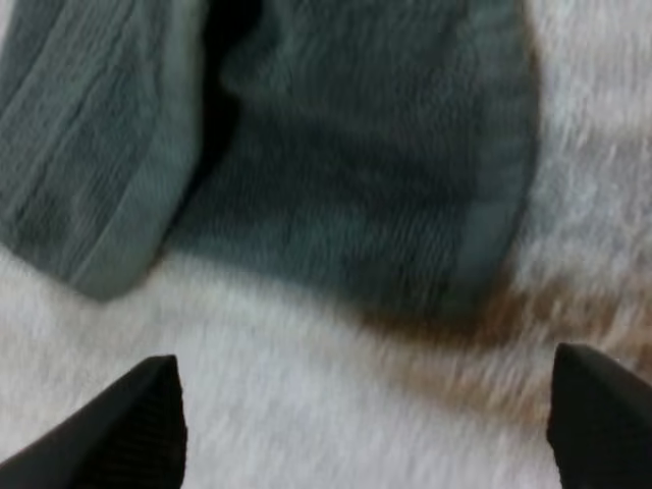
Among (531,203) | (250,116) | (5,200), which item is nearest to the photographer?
(531,203)

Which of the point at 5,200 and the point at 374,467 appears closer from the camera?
the point at 374,467

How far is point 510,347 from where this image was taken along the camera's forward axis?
16.3 cm

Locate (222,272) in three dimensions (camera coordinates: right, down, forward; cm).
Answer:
(-3.6, 0.6, 20.3)

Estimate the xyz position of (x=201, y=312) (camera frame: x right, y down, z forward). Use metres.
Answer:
(-0.045, 0.020, 0.209)

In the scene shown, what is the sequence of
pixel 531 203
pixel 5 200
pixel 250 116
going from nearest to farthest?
1. pixel 531 203
2. pixel 250 116
3. pixel 5 200

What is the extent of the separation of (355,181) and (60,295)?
0.436 ft

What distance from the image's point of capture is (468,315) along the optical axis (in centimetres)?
16.8

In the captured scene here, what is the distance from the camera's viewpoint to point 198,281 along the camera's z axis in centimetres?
20.9

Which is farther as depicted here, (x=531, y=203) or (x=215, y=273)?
(x=215, y=273)

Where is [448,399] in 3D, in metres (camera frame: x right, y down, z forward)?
(0.032, 0.040, 0.172)

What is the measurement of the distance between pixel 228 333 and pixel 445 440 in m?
0.08

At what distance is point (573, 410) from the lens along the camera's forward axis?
0.10 metres

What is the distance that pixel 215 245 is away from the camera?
20.1cm

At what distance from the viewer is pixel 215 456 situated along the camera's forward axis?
212 mm

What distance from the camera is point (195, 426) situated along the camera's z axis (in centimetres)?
21.5

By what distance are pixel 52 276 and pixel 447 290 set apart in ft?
0.50

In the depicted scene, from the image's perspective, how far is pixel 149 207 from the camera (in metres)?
0.21

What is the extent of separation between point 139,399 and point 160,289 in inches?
5.21

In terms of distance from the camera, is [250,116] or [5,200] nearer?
[250,116]

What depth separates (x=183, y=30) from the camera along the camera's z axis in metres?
0.19

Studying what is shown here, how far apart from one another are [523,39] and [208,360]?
137 millimetres

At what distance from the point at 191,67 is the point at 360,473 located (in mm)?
133
